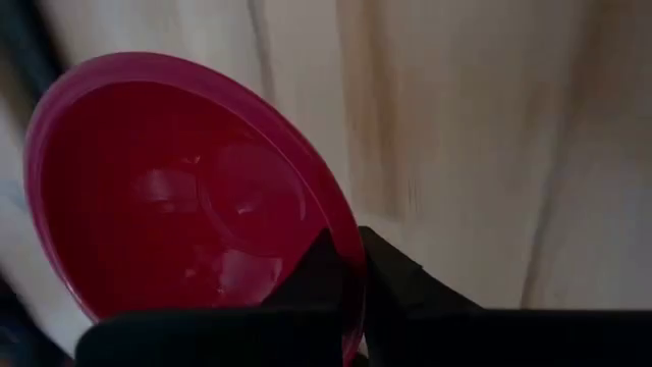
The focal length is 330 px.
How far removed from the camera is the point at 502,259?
155 mm

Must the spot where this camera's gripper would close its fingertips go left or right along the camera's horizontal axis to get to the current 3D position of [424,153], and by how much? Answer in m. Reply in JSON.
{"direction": "right", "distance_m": 0.035}

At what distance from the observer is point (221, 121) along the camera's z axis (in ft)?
0.359

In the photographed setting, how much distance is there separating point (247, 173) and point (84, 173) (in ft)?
0.198

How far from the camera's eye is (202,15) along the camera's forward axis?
0.186 metres

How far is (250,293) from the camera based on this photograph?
5.11 inches

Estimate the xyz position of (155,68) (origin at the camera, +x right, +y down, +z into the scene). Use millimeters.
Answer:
(-42, -29, 80)

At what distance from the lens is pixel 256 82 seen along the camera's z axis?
0.186 metres

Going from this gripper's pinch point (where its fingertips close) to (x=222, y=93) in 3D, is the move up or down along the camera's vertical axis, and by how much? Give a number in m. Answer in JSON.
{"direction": "up", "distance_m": 0.040}

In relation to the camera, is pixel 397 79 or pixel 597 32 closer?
pixel 597 32

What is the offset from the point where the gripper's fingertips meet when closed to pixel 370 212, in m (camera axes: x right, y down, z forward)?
(0.013, -0.005, 0.074)

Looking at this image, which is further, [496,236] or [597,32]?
[496,236]

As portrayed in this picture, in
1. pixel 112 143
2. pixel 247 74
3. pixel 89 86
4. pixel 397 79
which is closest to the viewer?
pixel 89 86

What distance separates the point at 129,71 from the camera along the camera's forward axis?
0.083 m

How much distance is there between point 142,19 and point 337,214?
0.713 ft

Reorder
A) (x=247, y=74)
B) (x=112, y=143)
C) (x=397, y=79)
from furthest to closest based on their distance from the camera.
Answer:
(x=247, y=74), (x=397, y=79), (x=112, y=143)

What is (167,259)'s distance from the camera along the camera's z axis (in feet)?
0.439

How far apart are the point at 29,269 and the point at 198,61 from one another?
0.804m

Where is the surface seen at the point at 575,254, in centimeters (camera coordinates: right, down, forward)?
(10.4, 2.8, 13.7)

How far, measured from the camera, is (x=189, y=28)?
0.639 ft

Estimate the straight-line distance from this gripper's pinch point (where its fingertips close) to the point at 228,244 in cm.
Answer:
5.5

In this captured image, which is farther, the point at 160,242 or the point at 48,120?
the point at 160,242

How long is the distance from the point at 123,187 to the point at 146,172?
0.036 feet

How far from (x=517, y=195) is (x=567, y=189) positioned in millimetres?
18

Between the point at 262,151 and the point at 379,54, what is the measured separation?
0.239 feet

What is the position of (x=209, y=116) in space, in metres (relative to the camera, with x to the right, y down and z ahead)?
(-0.039, -0.023, 0.108)

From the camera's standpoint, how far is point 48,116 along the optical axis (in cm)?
10.1
